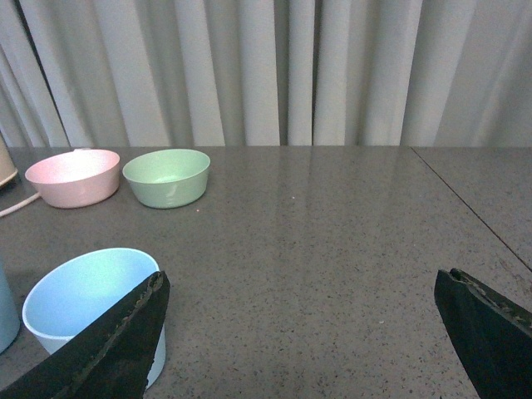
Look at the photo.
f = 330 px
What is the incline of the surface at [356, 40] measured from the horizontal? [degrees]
Approx. 86 degrees
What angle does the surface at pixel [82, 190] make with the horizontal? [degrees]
Approx. 76 degrees
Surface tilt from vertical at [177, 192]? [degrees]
Approx. 15 degrees
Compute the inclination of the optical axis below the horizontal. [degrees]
Approx. 29 degrees
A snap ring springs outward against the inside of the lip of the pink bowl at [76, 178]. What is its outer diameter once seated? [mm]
Approx. 111 millimetres
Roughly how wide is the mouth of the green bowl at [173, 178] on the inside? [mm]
Approx. 114 millimetres
